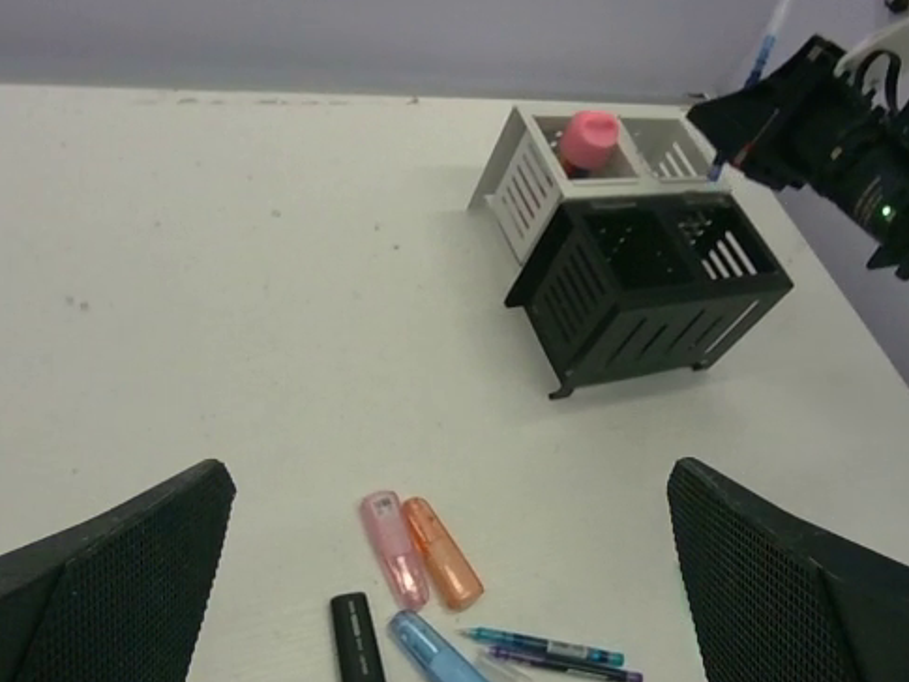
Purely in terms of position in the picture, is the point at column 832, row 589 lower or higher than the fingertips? Lower.
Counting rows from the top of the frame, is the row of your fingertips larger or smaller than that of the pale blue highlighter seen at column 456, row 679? Smaller.
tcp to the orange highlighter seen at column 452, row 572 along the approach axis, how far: 16 cm.
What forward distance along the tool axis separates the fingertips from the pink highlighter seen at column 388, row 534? 18 cm.
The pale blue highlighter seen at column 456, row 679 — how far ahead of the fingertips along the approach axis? 9 cm.
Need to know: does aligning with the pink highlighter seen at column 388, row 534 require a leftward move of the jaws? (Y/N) Y.
